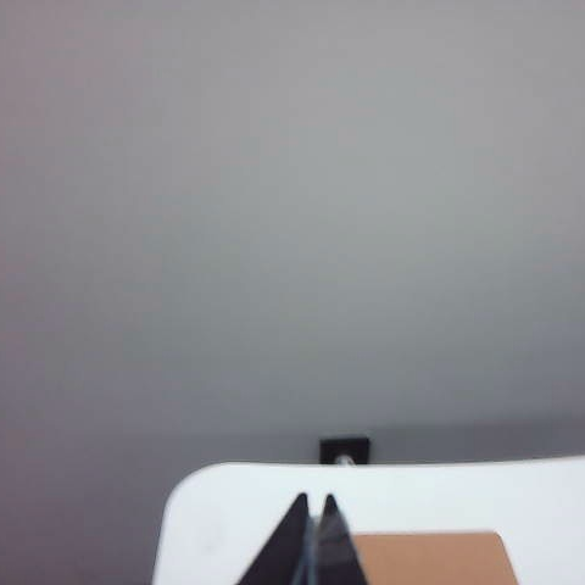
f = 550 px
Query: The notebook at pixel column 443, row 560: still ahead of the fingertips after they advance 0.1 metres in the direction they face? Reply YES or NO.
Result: YES
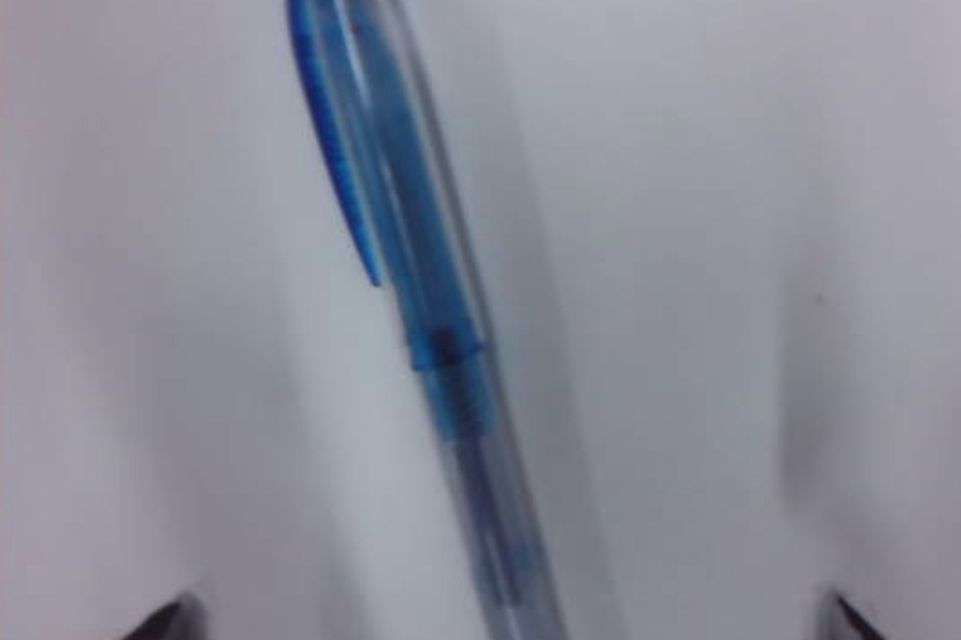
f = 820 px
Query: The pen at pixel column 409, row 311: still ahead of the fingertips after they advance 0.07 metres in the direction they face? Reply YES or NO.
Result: NO
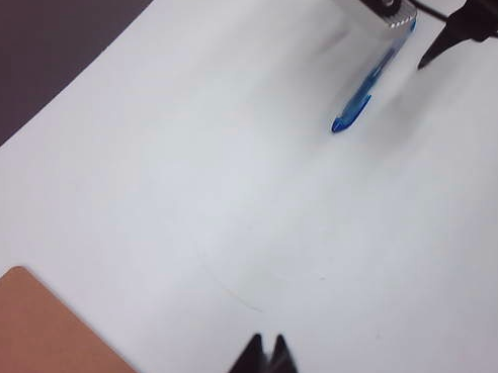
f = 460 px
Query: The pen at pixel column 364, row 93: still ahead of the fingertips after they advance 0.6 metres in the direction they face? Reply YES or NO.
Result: NO
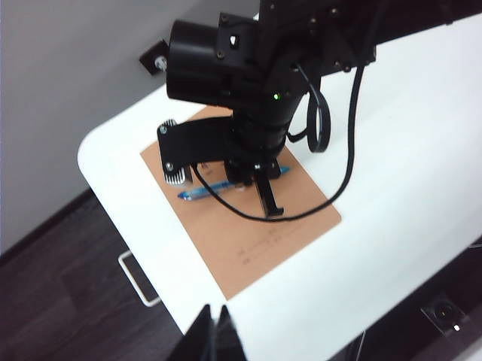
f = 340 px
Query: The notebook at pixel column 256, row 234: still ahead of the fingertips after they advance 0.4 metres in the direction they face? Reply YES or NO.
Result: NO
